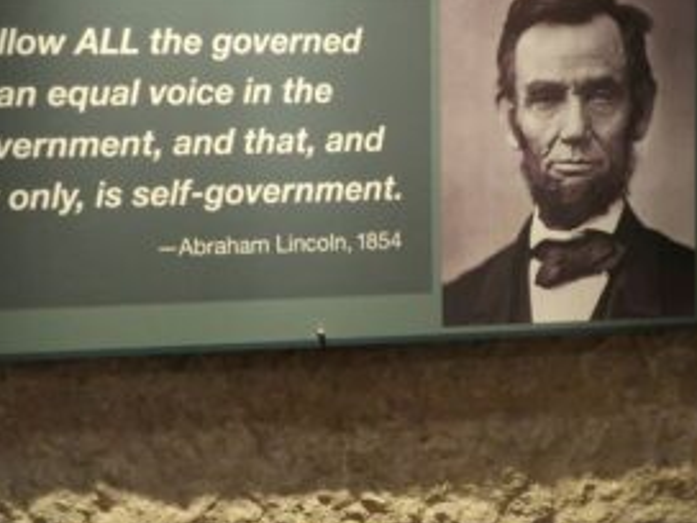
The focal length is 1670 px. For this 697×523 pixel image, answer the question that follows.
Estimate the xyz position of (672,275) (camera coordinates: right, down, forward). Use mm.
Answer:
(343, 15, 1763)

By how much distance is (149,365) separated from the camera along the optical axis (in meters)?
1.72

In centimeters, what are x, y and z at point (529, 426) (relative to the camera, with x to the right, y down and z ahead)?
(19, 18, 180)

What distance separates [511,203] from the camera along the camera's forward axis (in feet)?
5.68

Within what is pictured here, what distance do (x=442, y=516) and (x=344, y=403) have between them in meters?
0.16

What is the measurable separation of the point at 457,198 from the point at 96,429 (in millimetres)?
433

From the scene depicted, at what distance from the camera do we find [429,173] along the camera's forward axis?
1.71 meters

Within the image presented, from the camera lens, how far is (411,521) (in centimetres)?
178

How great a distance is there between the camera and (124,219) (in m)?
1.65

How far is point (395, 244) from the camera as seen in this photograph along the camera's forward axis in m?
1.71

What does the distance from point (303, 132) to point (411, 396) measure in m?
0.31

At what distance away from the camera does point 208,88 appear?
1.65 metres

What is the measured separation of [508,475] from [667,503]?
0.60 feet

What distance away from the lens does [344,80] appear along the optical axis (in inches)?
66.2

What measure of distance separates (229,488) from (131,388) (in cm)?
14

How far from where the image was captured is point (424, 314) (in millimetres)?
1718

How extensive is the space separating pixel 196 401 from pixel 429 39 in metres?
0.44

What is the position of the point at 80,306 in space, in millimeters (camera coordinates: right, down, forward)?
(-260, 43, 1648)
